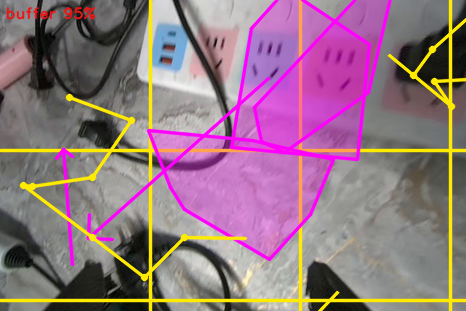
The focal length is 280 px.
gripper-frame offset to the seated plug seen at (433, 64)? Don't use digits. Ten centimetres right, five centimetres up and seven centimetres forward
